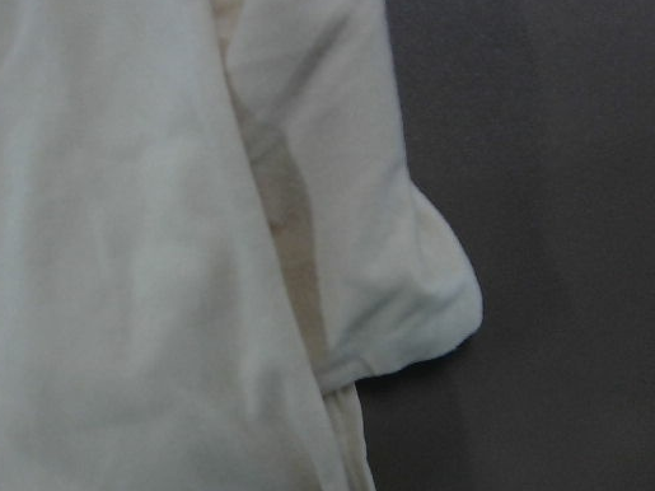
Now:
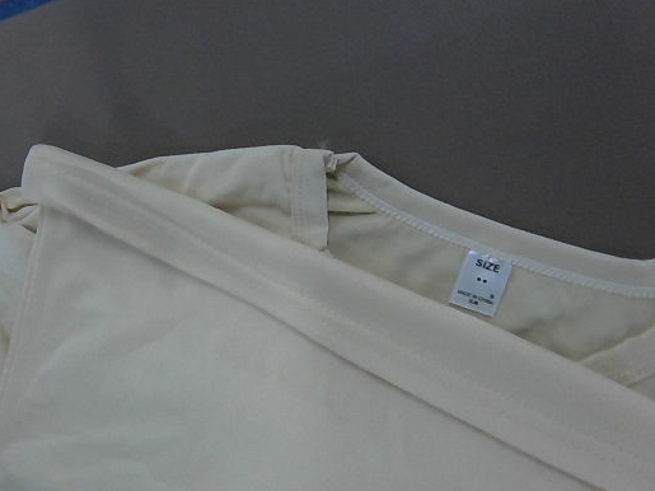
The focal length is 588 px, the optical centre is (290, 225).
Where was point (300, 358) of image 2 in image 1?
out of view
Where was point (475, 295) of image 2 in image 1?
out of view
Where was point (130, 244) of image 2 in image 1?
out of view
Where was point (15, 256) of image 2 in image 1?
out of view
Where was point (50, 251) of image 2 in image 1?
out of view
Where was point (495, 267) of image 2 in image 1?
out of view
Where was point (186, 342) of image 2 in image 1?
out of view
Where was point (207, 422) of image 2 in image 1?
out of view
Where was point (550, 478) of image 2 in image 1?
out of view
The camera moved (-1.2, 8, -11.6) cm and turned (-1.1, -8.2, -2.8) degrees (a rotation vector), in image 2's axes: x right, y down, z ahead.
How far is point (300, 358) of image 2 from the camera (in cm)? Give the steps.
Same point in image 1: out of view, so can't triangulate
Depth by eye ≈ 28.9 cm
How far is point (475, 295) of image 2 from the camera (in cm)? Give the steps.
Same point in image 1: out of view, so can't triangulate
Depth by eye ≈ 27.0 cm
